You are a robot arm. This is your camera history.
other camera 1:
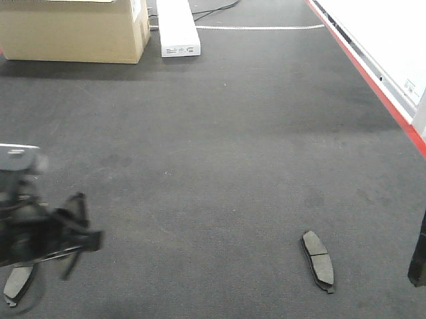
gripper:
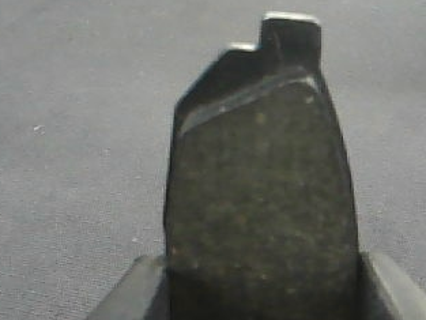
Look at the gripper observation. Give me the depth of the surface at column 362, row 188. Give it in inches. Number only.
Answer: 20.3
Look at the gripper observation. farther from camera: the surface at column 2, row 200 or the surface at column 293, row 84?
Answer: surface at column 2, row 200
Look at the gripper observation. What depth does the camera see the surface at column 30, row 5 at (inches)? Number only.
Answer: 32.8
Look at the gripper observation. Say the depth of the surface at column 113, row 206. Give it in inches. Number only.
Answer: 20.6
